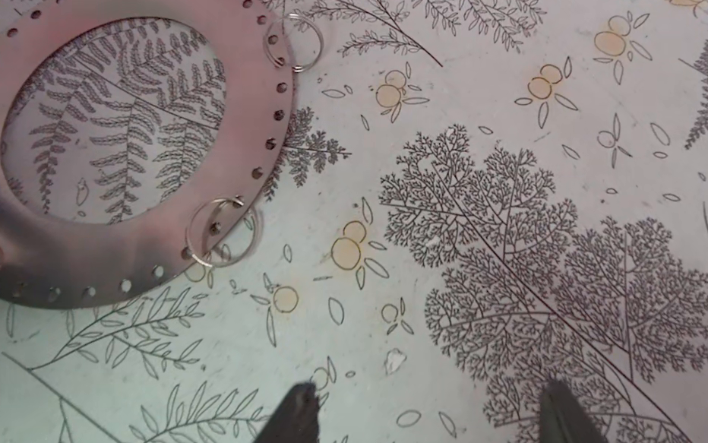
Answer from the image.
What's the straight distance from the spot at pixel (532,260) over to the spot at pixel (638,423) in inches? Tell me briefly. The spot at pixel (532,260) and the spot at pixel (638,423) are 2.2 inches apart.
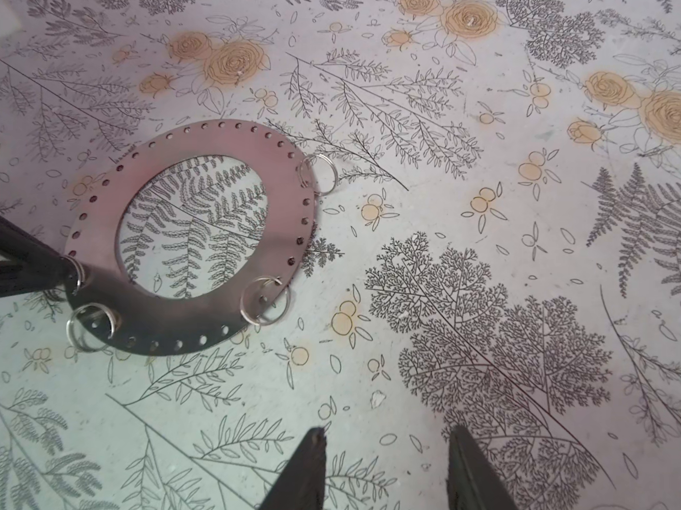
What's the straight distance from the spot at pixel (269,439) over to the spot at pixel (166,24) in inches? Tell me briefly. The spot at pixel (269,439) and the spot at pixel (166,24) are 11.5 inches apart.
